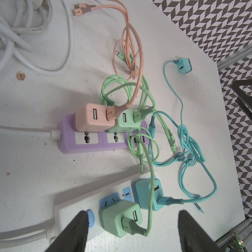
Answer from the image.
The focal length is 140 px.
How much does the wrist need to advance for the fingertips to be even with the mint green charger block seen at 118,217?

~5.1 cm

In this picture, the mint green charger block seen at 118,217 is left of the gripper or right?

Left

